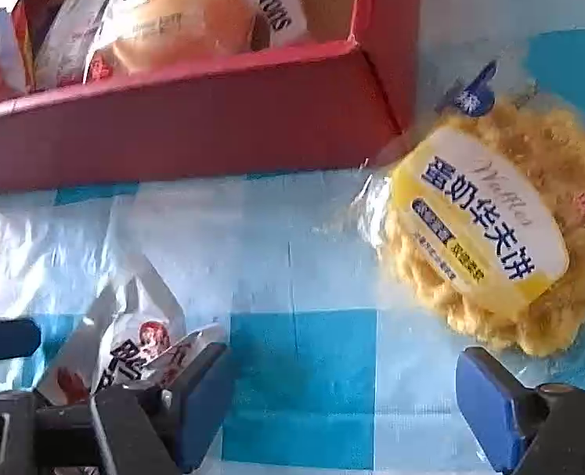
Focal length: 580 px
how far away is the point at <167, 304> from the camera in this shot
=> The point at <167, 304> lies at roughly 0.229 m from the camera.
Please determine whether the point at <3, 89> is closer to the camera than the point at <529, 168>.
=> No.
The point at <254, 104> is how far from the camera?
=> The camera sees the point at <254, 104> at a depth of 0.185 m.
Estimate the distance between the camera and the point at <100, 147>.
=> From the viewpoint of this photo, the point at <100, 147> is 0.230 m away.
